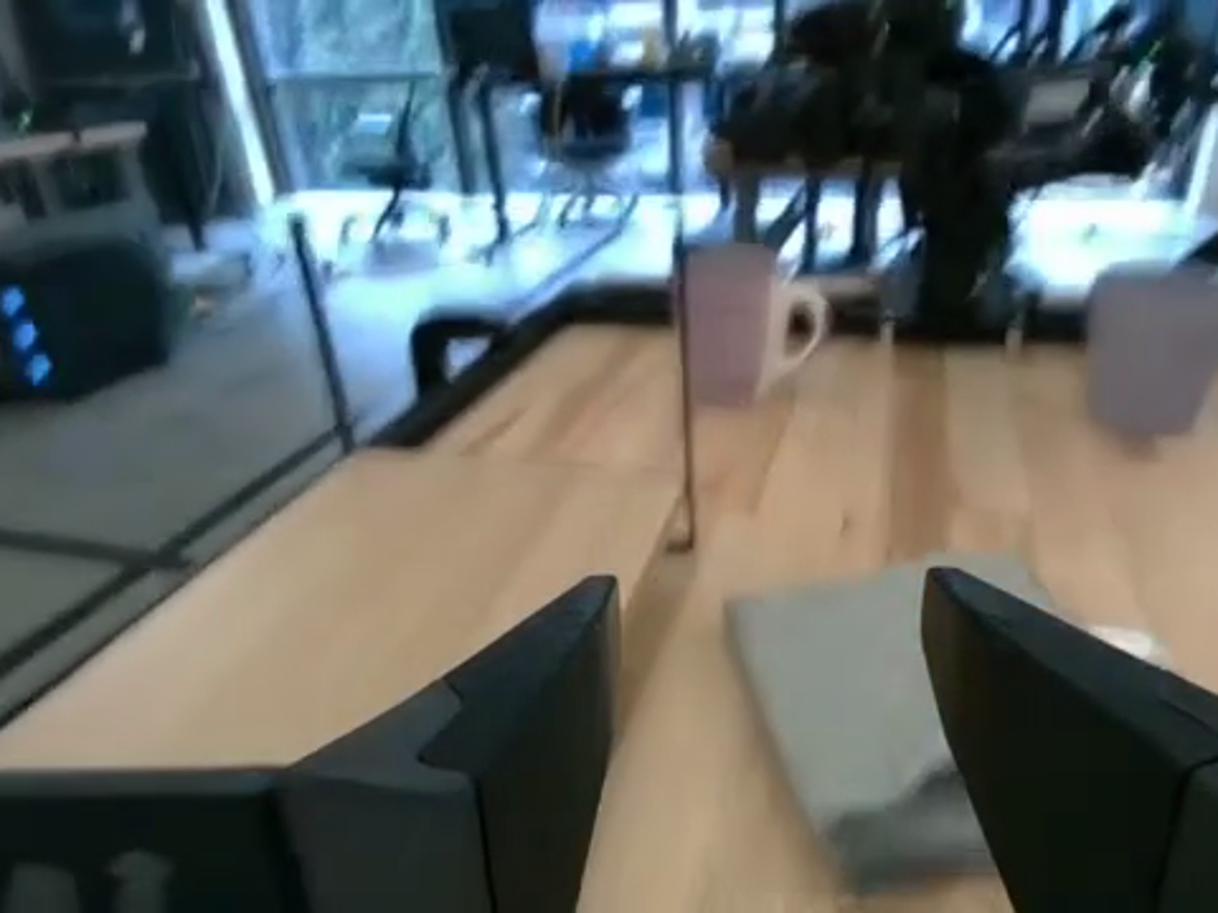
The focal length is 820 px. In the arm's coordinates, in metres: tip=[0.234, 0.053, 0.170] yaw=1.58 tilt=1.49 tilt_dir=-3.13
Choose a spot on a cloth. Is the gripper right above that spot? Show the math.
Cloth: pixel (869, 691)
Where the gripper would land: below the image
Offset right in the image ~ 0.059 m
Offset up in the image ~ 0.174 m
Image right, in the arm's axes = (cos(yaw), sin(yaw)) = (cos(1.58), sin(1.58)) = (-0.009, 1.000)
Image up, in the arm's axes = (-sin(yaw), cos(yaw)) = (-1.000, -0.009)
Move = offset right * image right + offset up * image up = 0.059 * (-0.009, 1.000) + 0.174 * (-1.000, -0.009) = (-0.175, 0.057) m
Target = tip + move = (0.234, 0.053) + (-0.175, 0.057) = (0.059, 0.110) m
Distance to move = sqrt((-0.175)**2 + 0.057**2) = 0.184 m
Lined up (within 0.02 m)? 0.184 >= 0.02, so no
